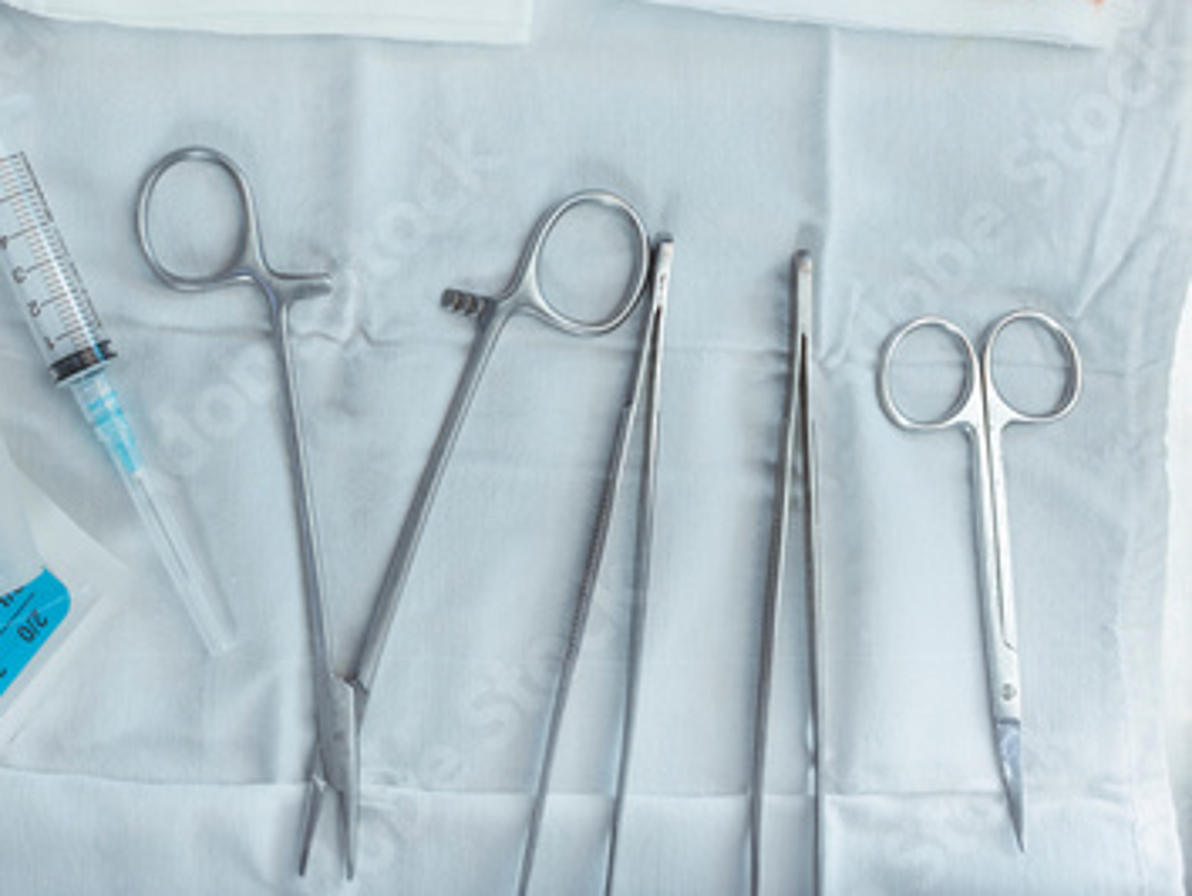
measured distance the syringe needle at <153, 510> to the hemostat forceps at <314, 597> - 3.8 cm
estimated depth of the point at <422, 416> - 45.9 cm
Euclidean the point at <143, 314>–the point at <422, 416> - 6.3 cm
